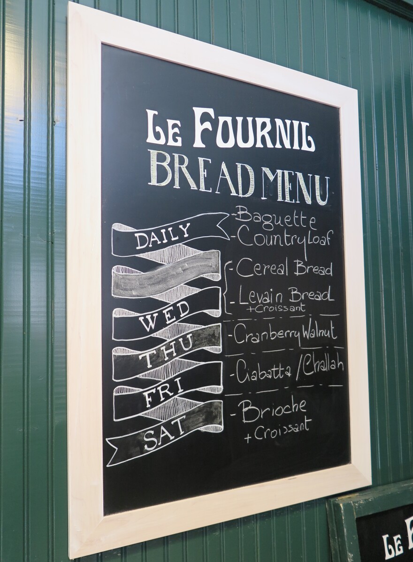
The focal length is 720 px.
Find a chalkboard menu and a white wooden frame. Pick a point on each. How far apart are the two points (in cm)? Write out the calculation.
Chalkboard menu: pixel (208, 286), depth ≈ 184.2 cm
White wooden frame: pixel (91, 270), depth ≈ 168.8 cm
Offset across the image ≈ 27.8 cm
Depth offset = 184.2 − 168.8 = 15.4 cm
Straight-line distance = √(offset across the image² + depth offset²) = √(27.8² + 15.4²) = 31.8 cm
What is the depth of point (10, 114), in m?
1.646
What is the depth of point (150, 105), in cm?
178.4
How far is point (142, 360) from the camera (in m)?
1.739
